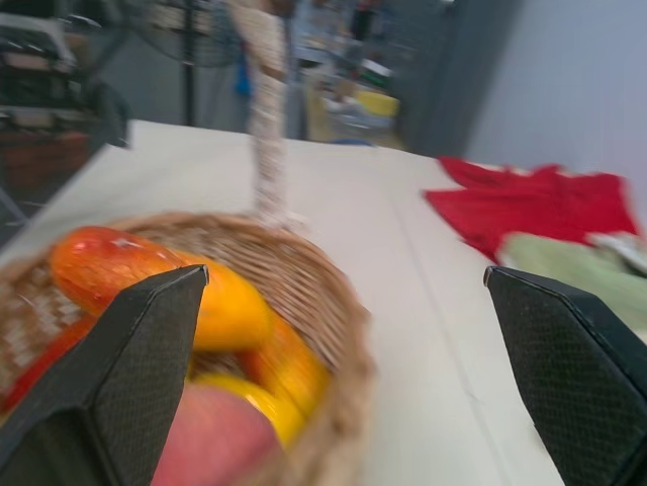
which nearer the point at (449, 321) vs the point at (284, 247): point at (284, 247)
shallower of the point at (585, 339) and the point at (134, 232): point at (585, 339)
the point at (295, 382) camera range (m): 0.221
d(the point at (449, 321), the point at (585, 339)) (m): 0.302
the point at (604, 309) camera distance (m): 0.070
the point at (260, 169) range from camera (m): 0.237
